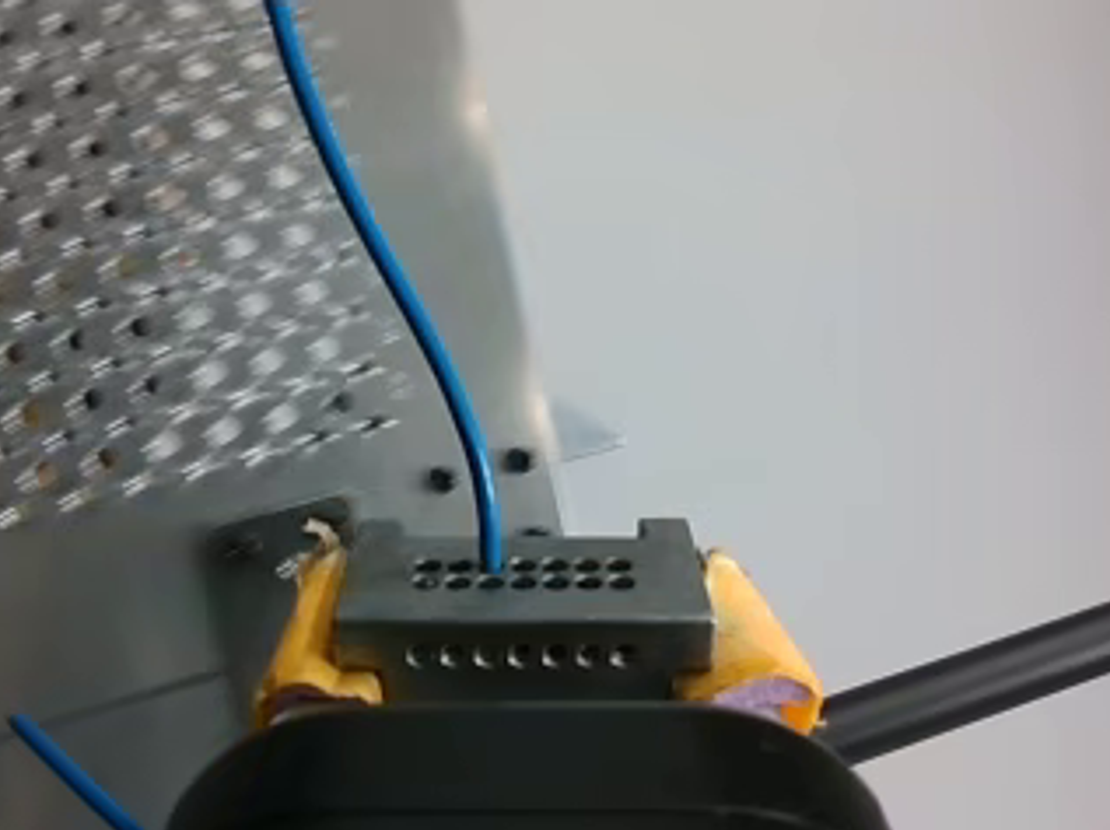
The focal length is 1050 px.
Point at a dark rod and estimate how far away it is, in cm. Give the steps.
Pixel: (1038, 660)
Edges: (1027, 632), (1049, 694)
Span in the image = √((1049 - 1027)² + (694 - 632)²) = 66 px
True span ≈ 2.8 cm
Distance from the camera = focal length · true span / span in the image = 1050 · 2.8 / 66 = 44.5 cm
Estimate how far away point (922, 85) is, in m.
0.430
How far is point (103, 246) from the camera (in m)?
0.352
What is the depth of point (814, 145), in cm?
42.1
